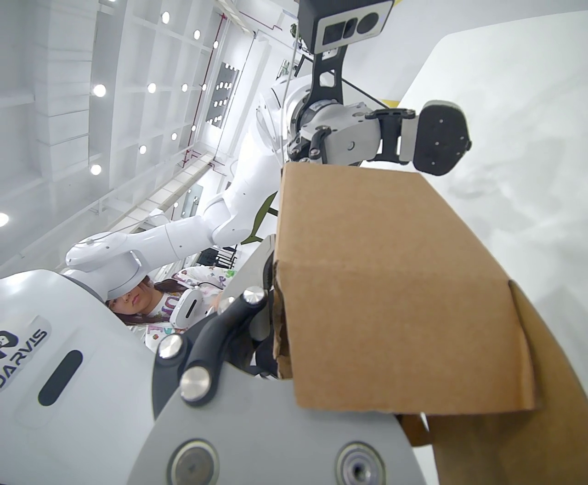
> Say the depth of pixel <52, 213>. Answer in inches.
Somewhere near 150.5 in.
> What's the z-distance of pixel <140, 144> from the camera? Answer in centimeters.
The depth is 505.7 cm.
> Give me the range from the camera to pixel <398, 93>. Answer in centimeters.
164.4 cm, roughly.
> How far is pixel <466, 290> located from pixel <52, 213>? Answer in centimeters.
Close to 584.5 cm.
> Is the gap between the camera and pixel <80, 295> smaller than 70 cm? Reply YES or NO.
YES
